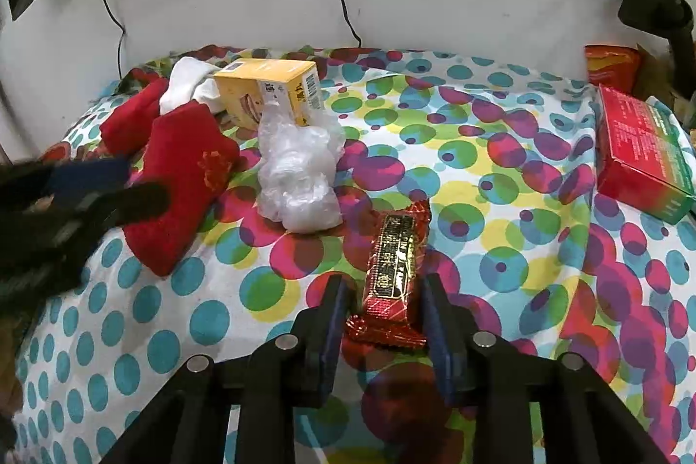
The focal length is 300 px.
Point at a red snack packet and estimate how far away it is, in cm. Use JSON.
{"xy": [387, 320], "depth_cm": 10.5}
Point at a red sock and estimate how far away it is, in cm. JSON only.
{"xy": [190, 157], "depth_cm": 14.4}
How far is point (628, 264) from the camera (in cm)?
12.1
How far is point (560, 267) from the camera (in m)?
0.113
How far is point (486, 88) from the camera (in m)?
0.234
